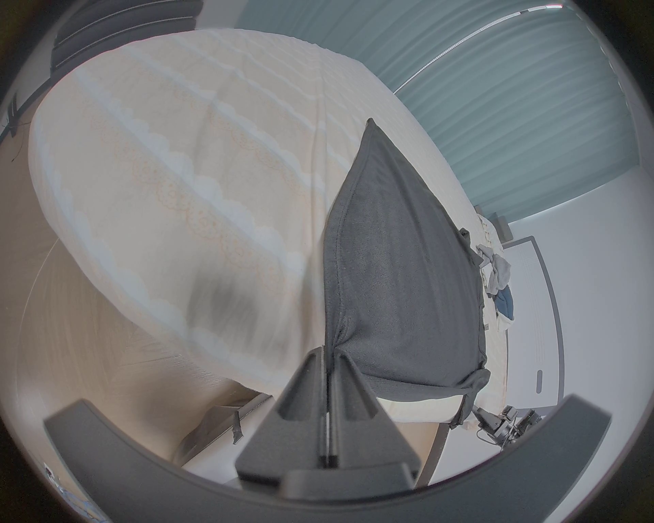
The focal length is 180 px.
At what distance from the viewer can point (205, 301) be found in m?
0.087

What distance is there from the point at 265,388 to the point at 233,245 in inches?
4.05

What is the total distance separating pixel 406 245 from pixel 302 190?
143 mm

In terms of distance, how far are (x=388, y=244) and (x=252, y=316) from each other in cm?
15.1

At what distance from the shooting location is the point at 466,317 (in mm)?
311

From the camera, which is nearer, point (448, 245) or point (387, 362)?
point (387, 362)

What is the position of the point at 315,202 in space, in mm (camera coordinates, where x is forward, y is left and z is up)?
(148, 9, 52)

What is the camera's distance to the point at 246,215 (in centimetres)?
11.1

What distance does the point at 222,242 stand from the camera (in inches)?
3.87

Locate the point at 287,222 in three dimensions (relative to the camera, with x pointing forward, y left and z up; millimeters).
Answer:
(129, 28, 29)

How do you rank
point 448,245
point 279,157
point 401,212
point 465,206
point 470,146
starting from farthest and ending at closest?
point 470,146 > point 465,206 > point 448,245 > point 401,212 > point 279,157

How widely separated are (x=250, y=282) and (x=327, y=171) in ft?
0.448

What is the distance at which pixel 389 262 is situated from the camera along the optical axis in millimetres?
179

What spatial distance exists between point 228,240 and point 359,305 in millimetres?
107

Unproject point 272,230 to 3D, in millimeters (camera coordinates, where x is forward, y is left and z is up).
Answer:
(120, 38, 22)

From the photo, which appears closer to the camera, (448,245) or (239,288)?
(239,288)

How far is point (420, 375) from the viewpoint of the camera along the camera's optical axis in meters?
0.169

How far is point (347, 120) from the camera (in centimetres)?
24.3

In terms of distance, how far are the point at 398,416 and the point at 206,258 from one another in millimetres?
247

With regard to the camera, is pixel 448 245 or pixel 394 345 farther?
pixel 448 245

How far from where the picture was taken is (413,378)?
0.161 metres

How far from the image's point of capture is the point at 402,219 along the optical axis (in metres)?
0.223

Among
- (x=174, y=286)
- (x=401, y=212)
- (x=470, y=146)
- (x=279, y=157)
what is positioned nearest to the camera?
(x=174, y=286)
